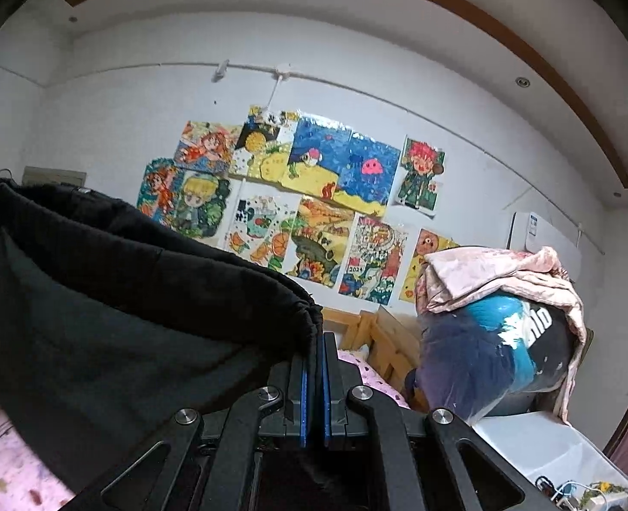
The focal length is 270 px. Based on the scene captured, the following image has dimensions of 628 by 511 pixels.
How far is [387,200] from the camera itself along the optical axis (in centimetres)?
120.0

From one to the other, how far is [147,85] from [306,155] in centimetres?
106.6

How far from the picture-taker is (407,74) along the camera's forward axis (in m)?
1.133

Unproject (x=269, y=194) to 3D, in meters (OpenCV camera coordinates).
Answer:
(-0.199, -0.276, 1.164)

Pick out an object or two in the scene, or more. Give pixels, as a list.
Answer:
- jacket [114, 309]

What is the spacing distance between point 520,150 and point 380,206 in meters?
1.110

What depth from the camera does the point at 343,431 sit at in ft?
0.191

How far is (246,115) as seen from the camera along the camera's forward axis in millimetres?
1119

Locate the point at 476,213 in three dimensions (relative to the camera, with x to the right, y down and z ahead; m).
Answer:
(0.887, -0.245, 1.240)

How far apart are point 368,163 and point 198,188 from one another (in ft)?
2.636

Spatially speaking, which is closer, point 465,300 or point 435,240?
point 465,300

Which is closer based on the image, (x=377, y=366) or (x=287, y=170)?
(x=377, y=366)

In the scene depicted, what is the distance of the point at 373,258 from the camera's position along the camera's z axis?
1.228 metres

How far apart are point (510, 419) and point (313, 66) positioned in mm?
1612

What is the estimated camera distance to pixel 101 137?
107.7 cm

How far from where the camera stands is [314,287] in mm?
1220

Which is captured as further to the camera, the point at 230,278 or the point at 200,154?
the point at 200,154

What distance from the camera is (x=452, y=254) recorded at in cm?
65.8
